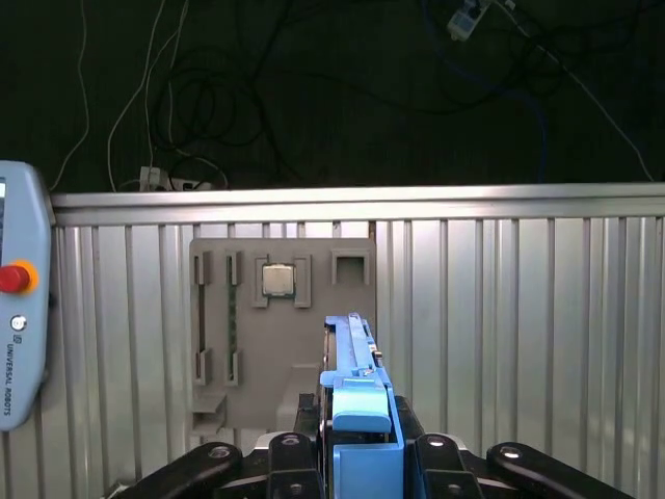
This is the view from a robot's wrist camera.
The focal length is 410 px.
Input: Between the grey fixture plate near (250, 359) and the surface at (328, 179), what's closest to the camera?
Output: the grey fixture plate near (250, 359)
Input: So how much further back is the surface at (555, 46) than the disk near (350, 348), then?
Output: roughly 108.2cm
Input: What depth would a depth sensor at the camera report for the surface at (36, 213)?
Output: roughly 43.6cm
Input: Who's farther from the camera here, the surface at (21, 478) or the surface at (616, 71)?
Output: the surface at (616, 71)
